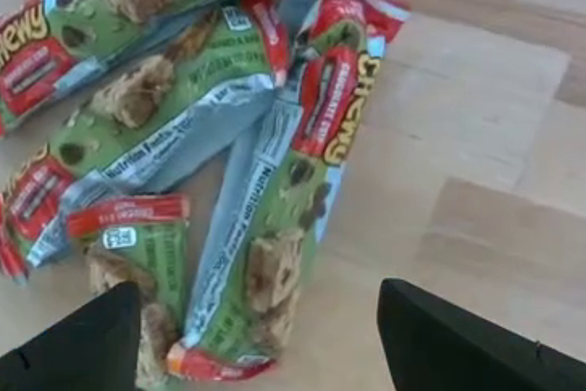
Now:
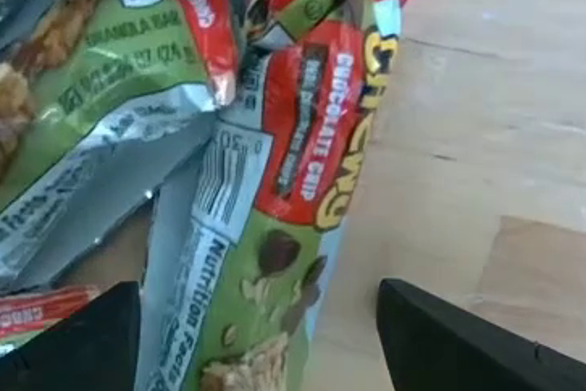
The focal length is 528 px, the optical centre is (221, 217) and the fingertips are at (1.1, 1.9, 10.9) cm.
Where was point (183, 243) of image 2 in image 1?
[246, 171]
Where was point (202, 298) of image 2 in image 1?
[254, 201]
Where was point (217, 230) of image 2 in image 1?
[267, 161]
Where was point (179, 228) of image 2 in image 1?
[245, 162]
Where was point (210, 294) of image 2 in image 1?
[259, 198]
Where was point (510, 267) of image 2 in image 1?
[452, 211]
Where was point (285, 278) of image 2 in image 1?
[304, 189]
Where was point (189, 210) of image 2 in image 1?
[252, 152]
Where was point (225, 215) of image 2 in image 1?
[273, 153]
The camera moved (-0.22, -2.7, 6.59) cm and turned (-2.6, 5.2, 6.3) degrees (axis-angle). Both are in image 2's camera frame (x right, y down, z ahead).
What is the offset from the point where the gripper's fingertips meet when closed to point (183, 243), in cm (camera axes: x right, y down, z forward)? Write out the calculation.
In image 1: (246, 171)
Lens distortion: small
Corrected for the turn = (246, 171) rotated by (2.6, -5.2, -6.3) degrees = (192, 147)
Disparity in y = 147 - 243 = -96 px
Pixels from centre = 147 - 217 = -70 px
Depth = (focal length * move down - pixels from centre * move ahead) / disparity = (528 * (-2.7) - (-70) * 6.59) / (-96) = (-1425.6 - (-461.3)) / (-96) = -964.3 / (-96) = 10.0 cm
Right of the camera = (x - centre x) * depth / focal length = (183 - 221) * 10.0 / 528 = -0.7 cm
Down from the camera = (y - centre y) * depth / focal length = (243 - 217) * 10.0 / 528 = 0.5 cm
Offset = (right, down, depth) - fingertips = (-0.7, 0.5, 10.0) - (1.1, 1.9, 10.9) = (-1.8, -1.4, -0.9) cm
If I closed now, would that point be between the fingertips? maybe
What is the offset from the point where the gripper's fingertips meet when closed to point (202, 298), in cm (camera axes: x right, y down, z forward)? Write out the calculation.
In image 1: (254, 201)
Lens distortion: small
Corrected for the turn = (254, 201) rotated by (2.6, -5.2, -6.3) degrees = (203, 176)
Disparity in y = 176 - 298 = -122 px
Pixels from centre = 176 - 217 = -41 px
Depth = (focal length * move down - pixels from centre * move ahead) / disparity = (528 * (-2.7) - (-41) * 6.59) / (-122) = (-1425.6 - (-270.19)) / (-122) = -1155.41 / (-122) = 9.5 cm
Right of the camera = (x - centre x) * depth / focal length = (202 - 221) * 9.5 / 528 = -0.3 cm
Down from the camera = (y - centre y) * depth / focal length = (298 - 217) * 9.5 / 528 = 1.5 cm
Offset = (right, down, depth) - fingertips = (-0.3, 1.5, 9.5) - (1.1, 1.9, 10.9) = (-1.4, -0.4, -1.4) cm
If I closed now, would that point be between the fingertips? yes
